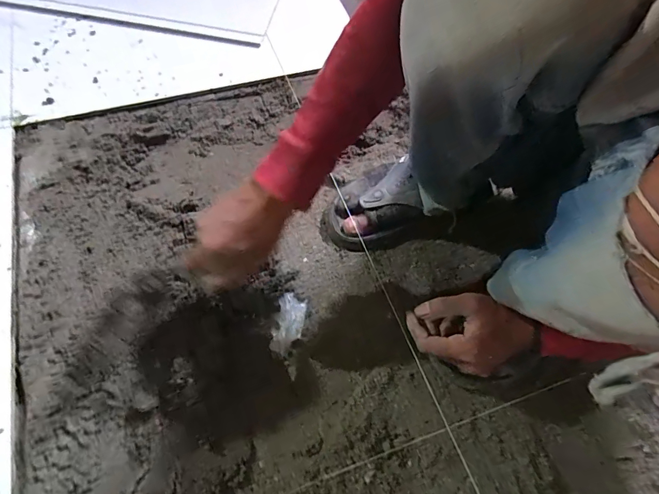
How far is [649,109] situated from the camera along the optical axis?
0.717ft

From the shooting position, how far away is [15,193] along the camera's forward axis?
562mm

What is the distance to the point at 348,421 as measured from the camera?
0.468 m

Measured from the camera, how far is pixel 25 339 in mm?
468

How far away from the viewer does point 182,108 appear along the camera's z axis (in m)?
0.646

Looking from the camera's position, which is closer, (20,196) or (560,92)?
(560,92)

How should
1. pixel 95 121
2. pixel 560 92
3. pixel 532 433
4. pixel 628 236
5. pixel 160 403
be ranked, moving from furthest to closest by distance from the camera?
1. pixel 95 121
2. pixel 532 433
3. pixel 160 403
4. pixel 560 92
5. pixel 628 236

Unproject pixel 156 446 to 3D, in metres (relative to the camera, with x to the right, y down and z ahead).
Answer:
(-0.187, 0.216, 0.425)

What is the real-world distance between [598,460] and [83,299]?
66.7 centimetres

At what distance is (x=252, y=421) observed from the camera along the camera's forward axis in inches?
18.56

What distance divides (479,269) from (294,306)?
0.899 feet

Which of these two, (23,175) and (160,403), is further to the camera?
(23,175)

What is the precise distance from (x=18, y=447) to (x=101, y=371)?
0.104 m

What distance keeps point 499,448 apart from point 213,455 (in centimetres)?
33.4

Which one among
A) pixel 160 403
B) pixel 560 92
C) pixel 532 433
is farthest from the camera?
pixel 532 433

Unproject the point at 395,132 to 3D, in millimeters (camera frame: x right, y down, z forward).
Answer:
(113, -196, 673)

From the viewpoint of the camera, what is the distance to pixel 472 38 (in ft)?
0.687

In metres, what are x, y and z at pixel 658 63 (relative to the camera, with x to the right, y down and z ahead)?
(0.173, -0.097, 0.207)

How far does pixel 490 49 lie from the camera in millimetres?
207

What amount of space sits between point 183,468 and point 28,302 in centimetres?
28.2

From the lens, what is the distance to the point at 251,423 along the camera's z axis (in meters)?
0.470

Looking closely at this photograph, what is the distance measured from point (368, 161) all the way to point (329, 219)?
14.0 centimetres

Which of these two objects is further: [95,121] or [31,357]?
[95,121]
